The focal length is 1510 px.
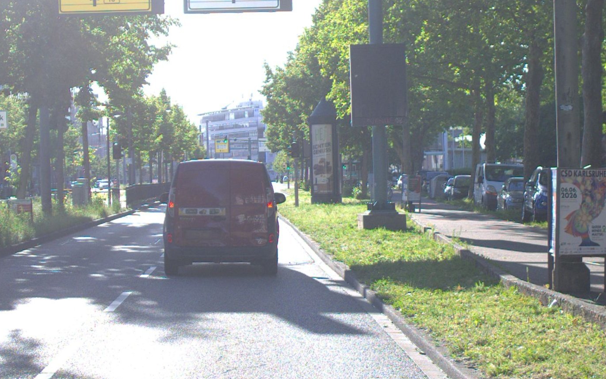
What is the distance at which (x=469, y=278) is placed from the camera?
65.5 ft

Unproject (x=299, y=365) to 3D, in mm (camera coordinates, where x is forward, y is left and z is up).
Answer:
(12223, 31, -1414)

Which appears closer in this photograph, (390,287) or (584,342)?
(584,342)

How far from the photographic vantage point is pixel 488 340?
12.6m

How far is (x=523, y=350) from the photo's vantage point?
1189 cm

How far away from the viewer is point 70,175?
165ft

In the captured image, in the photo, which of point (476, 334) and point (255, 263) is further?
point (255, 263)

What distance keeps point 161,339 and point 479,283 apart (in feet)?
19.2

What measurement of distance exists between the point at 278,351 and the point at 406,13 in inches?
1164

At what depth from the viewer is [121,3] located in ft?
115

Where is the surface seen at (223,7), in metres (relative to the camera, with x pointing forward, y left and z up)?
(35.13, 1.87, 4.22)

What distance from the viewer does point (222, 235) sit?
2205 cm

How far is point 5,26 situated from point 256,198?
54.4ft

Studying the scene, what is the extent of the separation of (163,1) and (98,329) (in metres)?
20.9

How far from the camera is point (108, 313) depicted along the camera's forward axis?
16724mm

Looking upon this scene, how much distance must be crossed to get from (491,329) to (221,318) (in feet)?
12.6

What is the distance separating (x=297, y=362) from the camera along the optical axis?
1244 cm

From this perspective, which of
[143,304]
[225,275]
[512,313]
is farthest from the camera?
[225,275]

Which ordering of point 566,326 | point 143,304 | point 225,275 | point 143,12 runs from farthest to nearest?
1. point 143,12
2. point 225,275
3. point 143,304
4. point 566,326

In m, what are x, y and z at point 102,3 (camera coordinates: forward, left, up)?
(35.07, 4.69, 4.32)

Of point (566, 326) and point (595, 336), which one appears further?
point (566, 326)

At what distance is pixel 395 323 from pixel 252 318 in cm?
159

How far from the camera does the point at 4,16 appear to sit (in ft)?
119
